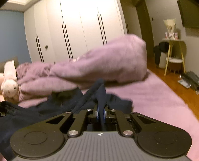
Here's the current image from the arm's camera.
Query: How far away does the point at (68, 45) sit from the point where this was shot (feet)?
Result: Approximately 6 ft.
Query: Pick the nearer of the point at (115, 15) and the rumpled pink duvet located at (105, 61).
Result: The rumpled pink duvet located at (105, 61).
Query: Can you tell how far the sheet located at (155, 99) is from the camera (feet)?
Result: Approximately 1 ft.
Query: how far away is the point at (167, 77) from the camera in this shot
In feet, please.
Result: Approximately 4 ft.
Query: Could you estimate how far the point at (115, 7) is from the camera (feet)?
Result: Approximately 5 ft.
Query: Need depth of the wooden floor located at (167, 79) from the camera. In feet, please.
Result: Approximately 4 ft.
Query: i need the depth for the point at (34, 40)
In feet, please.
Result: Approximately 6 ft.
